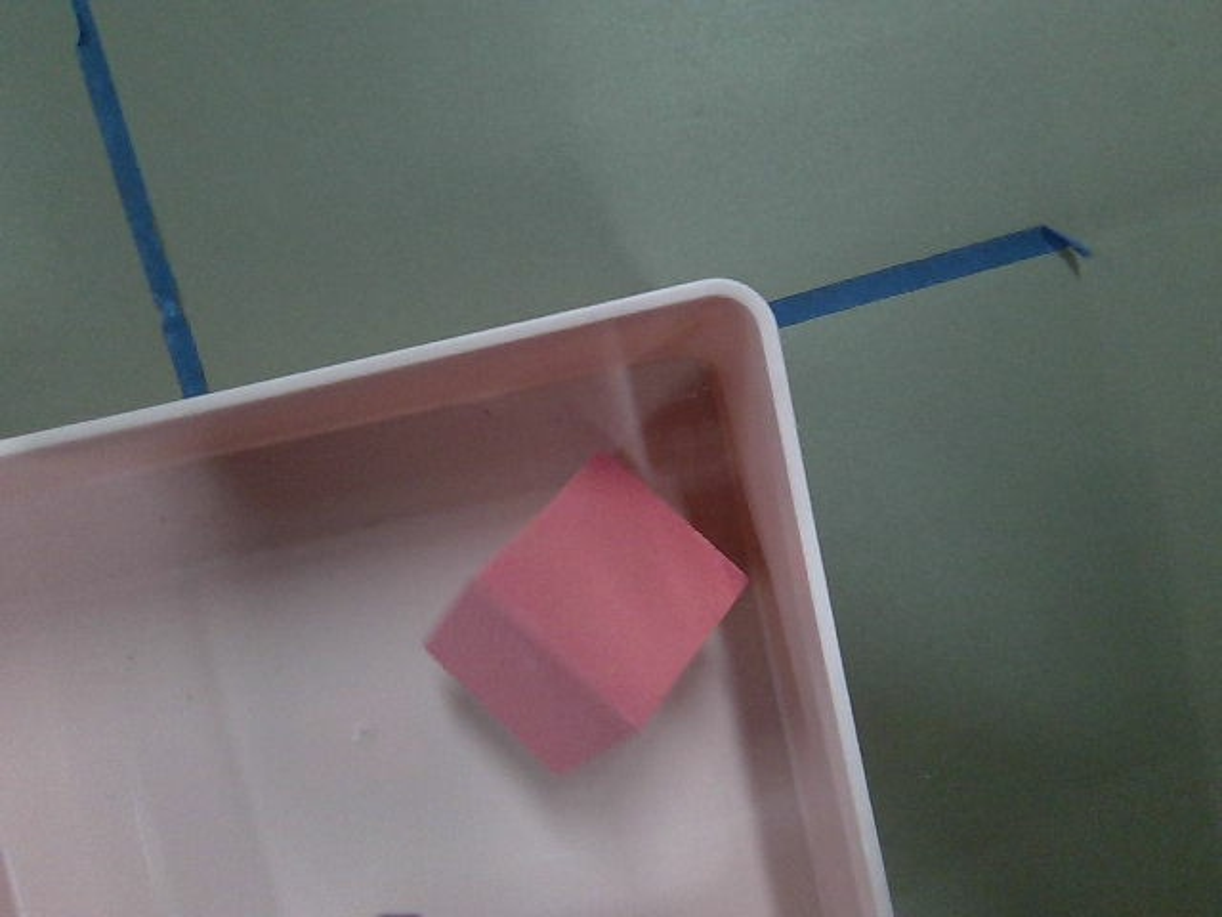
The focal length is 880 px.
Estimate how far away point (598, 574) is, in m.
0.260
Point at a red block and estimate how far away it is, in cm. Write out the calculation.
Pixel: (583, 621)
Opposite edges: (499, 719), (680, 518)
Apparent span = √((680 - 499)² + (719 - 518)²) = 270 px
True span ≈ 8.4 cm
Depth = focal length · true span / apparent span = 880 · 8.4 / 270 = 27.4 cm
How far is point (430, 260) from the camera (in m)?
0.316
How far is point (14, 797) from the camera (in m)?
0.334
